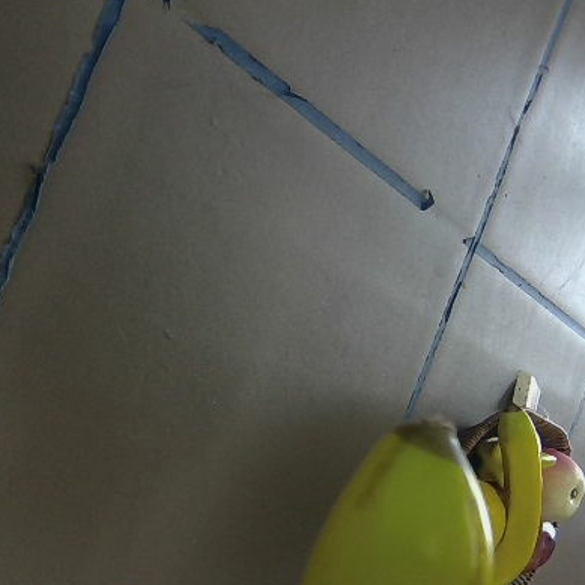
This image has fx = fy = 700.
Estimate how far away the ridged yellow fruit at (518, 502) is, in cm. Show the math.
Real size ~ 15.1 cm
Edges: (516, 577), (521, 412)
Size in pixels = sqrt((521 - 516)**2 + (577 - 412)**2) = 165 px
Distance = focal length * real size / size in pixels = 700 * 15.1 / 165 = 64.1 cm
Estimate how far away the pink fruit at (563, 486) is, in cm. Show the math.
Real size ~ 6.8 cm
Edges: (561, 520), (565, 456)
Size in pixels = sqrt((565 - 561)**2 + (520 - 456)**2) = 64 px
Distance = focal length * real size / size in pixels = 700 * 6.8 / 64 = 74.4 cm
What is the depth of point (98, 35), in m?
0.34
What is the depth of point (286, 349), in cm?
48.7
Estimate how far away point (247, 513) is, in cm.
50.3
